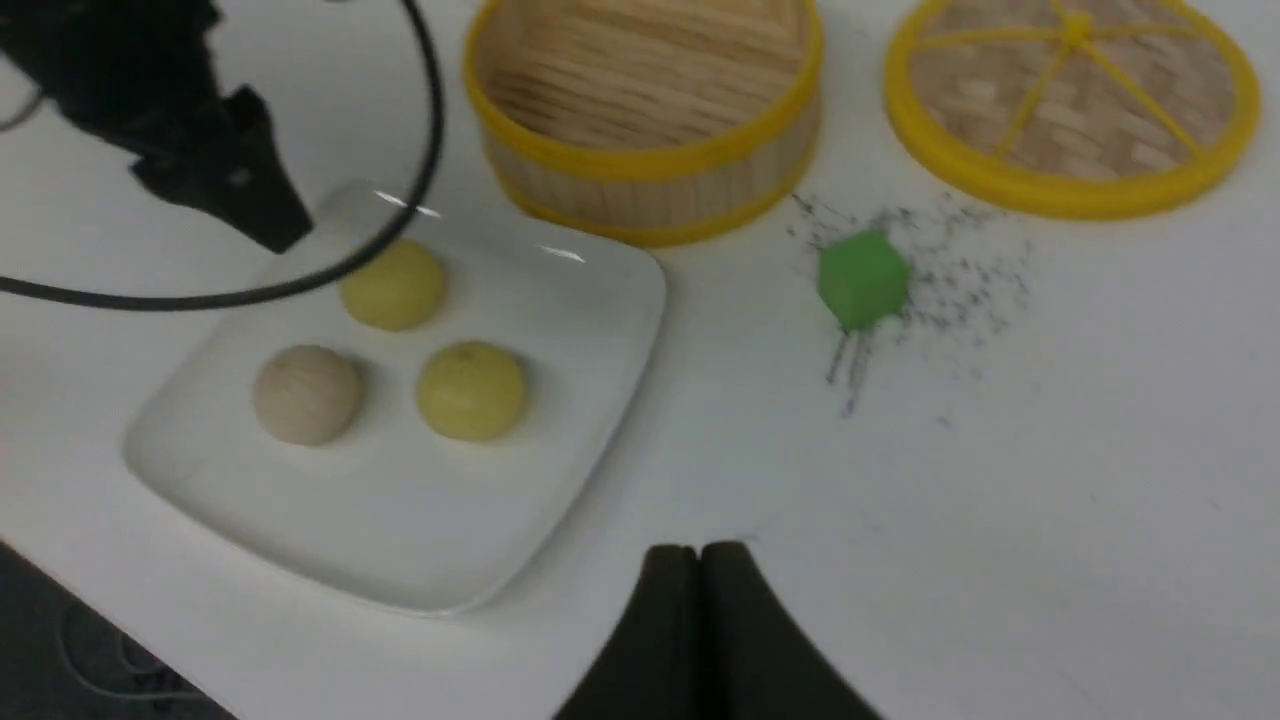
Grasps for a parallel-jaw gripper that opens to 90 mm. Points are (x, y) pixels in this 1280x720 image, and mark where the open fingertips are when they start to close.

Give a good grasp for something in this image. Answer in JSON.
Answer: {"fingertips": [[409, 437], [546, 377]]}

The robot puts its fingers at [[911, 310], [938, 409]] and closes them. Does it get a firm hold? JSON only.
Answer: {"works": false, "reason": "finger_hits_object"}

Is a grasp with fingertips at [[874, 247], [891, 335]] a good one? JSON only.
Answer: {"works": true}

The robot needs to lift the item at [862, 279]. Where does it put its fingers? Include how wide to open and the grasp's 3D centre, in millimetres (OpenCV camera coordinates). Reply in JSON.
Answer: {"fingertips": [[810, 319], [914, 271]], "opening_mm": 66, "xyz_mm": [110, -44, 489]}

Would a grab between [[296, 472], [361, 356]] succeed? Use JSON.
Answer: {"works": false, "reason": "blocked"}

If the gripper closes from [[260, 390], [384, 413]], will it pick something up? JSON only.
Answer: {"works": true}

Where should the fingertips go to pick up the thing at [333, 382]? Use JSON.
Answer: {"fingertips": [[243, 444], [391, 381]]}

